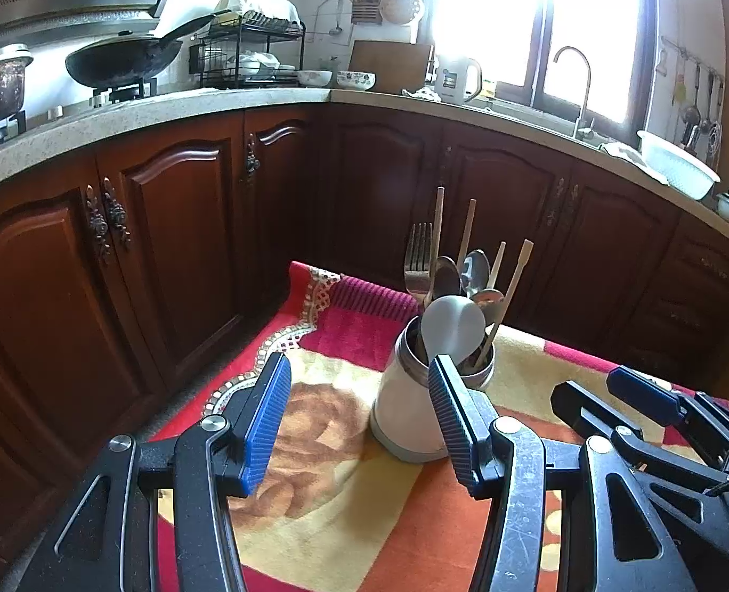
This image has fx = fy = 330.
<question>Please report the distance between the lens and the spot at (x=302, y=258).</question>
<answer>About 1271 millimetres</answer>
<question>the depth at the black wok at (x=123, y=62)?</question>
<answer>About 444 millimetres</answer>
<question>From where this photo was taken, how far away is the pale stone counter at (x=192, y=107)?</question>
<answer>About 527 millimetres</answer>
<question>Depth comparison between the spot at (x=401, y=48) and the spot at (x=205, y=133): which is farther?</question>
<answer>The spot at (x=401, y=48)</answer>
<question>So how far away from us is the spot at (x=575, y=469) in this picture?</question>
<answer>About 66 millimetres</answer>
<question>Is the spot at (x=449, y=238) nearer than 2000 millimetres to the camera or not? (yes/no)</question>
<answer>Yes</answer>
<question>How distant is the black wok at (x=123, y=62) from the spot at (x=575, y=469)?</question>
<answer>About 912 millimetres</answer>
